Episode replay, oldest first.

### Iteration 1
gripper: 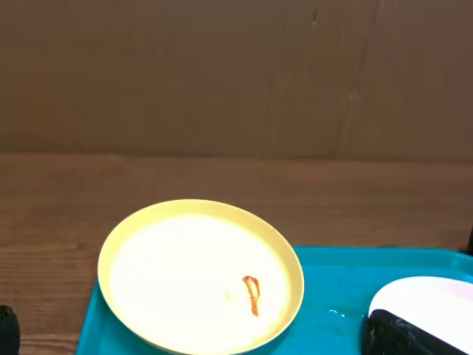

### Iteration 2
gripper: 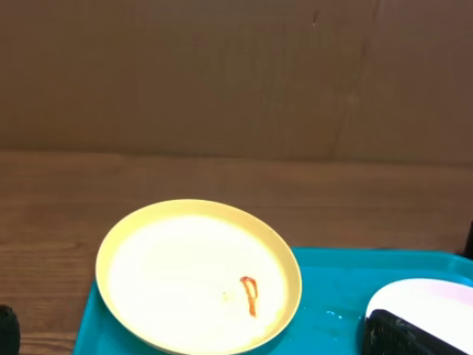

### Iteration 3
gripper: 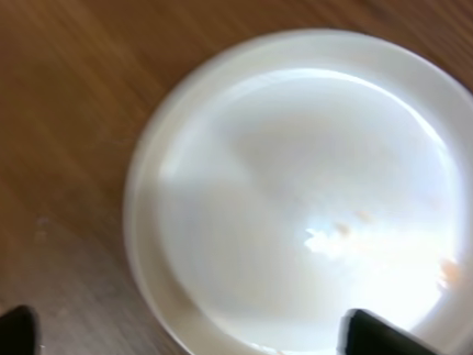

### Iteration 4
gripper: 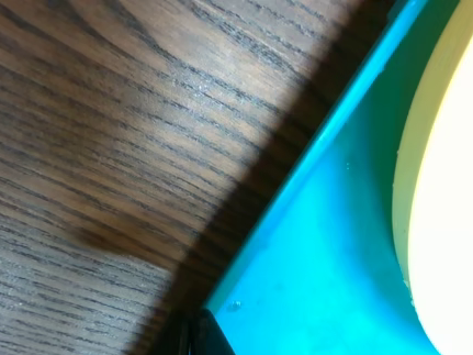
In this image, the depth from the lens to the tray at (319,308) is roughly 11.9 centimeters.
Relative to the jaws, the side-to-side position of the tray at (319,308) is 4.4 centimeters to the right.
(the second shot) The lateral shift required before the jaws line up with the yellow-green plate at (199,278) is 0.8 centimeters to the right.
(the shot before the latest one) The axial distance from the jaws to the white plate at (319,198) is 11.3 centimeters.
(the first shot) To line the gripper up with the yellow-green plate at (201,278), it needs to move 1.0 centimeters to the right.
